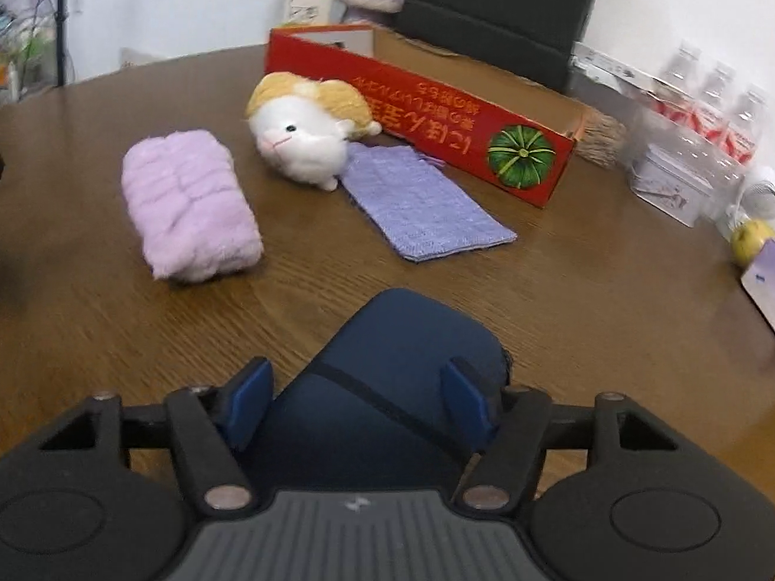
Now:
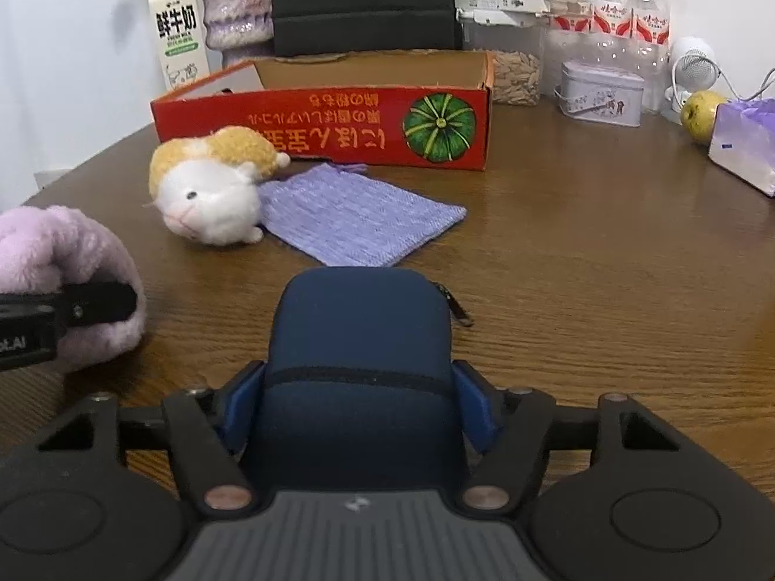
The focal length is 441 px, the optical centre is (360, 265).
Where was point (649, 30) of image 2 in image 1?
[735, 147]
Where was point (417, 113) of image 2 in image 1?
[506, 136]
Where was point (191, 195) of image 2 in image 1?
[290, 129]
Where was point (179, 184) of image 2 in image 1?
[281, 114]
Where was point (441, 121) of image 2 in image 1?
[524, 152]
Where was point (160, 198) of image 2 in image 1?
[259, 119]
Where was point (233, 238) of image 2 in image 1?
[311, 179]
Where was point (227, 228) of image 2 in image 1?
[310, 169]
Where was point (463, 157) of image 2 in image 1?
[530, 190]
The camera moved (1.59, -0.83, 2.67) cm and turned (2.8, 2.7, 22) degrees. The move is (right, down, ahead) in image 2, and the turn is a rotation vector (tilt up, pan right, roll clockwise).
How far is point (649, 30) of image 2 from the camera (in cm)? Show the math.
In image 1: (735, 147)
Lens distortion: too large to triangulate
Estimated depth ≈ 42.9 cm
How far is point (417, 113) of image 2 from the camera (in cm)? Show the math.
In image 1: (506, 136)
Lens distortion: too large to triangulate
Estimated depth ≈ 32.6 cm
